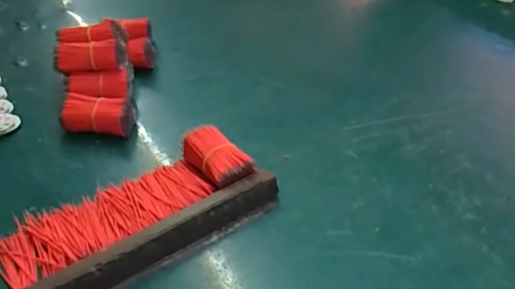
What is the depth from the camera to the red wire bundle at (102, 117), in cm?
45.8
